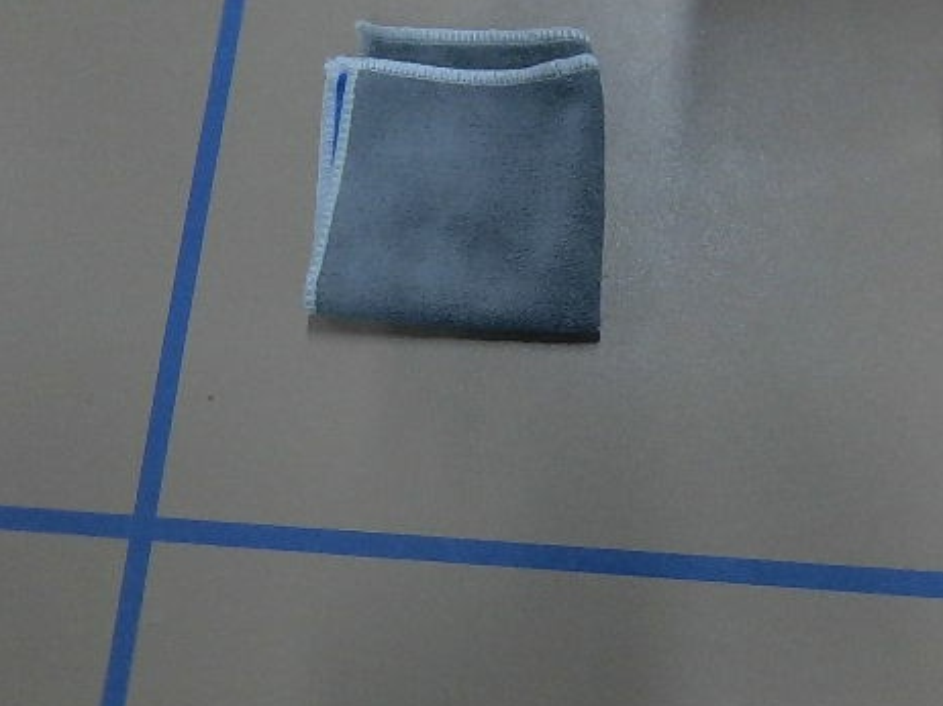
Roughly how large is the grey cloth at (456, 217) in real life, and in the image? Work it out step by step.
Real size ≈ 13.7 cm
Opposite edges: (452, 330), (464, 30)
Size in the image = √((464 - 452)² + (330 - 30)²) = 300 px
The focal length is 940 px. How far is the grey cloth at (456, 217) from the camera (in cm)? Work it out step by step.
Depth = focal length · real size / size in the image = 940 · 13.7 / 300 = 42.9 cm
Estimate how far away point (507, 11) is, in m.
0.43
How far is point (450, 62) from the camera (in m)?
0.42
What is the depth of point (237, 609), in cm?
38.4
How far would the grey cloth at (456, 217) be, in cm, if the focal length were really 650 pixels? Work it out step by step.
Depth = focal length · real size / size in the image = 650 · 13.7 / 300 = 29.7 cm
